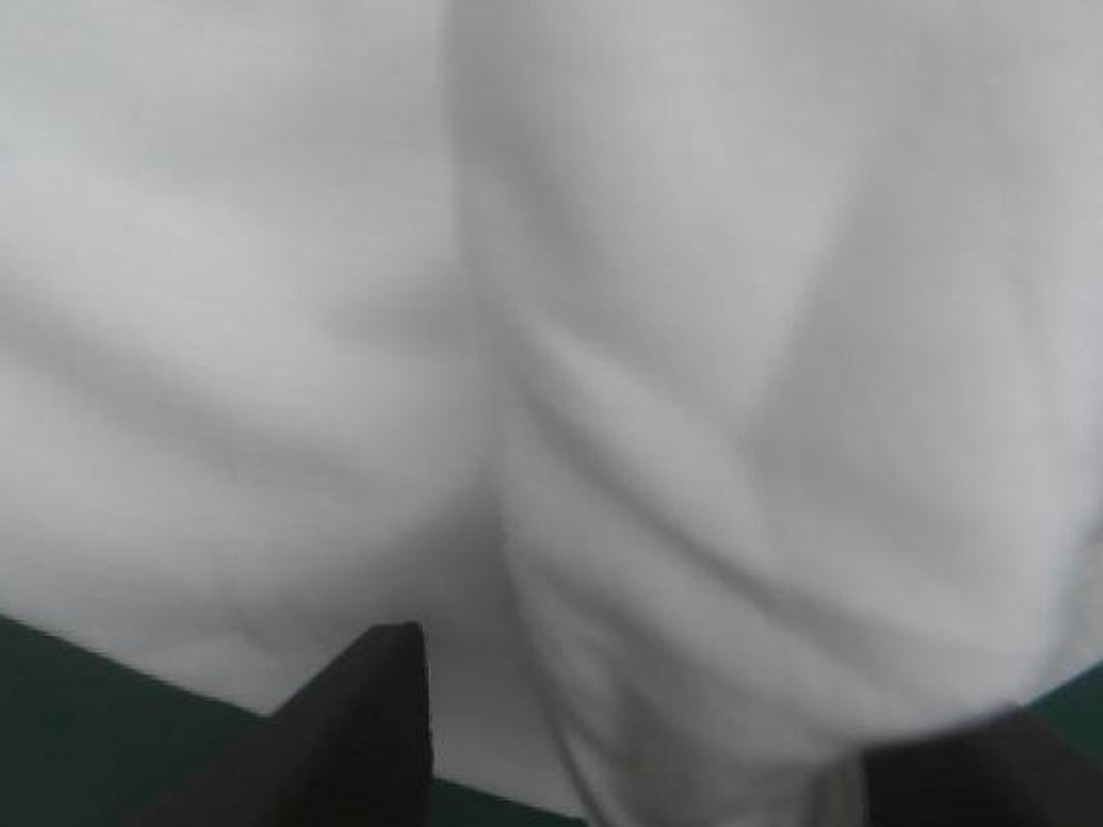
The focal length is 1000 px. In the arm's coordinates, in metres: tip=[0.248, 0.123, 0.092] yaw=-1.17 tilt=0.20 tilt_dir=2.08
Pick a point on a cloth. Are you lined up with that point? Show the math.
Cloth: pixel (819, 336)
Where the gripper would land: (646, 665)
Error right in the picture ~ 0.017 m
Error up in the picture ~ 0.043 m
Picture right, in the arm's axes = (cos(yaw), sin(yaw)) = (cos(-1.17), sin(-1.17)) = (0.390, -0.921)
Picture up, in the arm's axes = (-sin(yaw), cos(yaw)) = (0.921, 0.390)
Move = error right * picture right + error up * picture up = 0.017 * (0.390, -0.921) + 0.043 * (0.921, 0.390) = (0.046, 0.001) m
Goal = tip + move = (0.248, 0.123) + (0.046, 0.001) = (0.294, 0.124) m
Length of the move = sqrt(0.046**2 + 0.001**2) = 0.046 m
Lined up (within 0.02 m)? 0.046 >= 0.02, so no
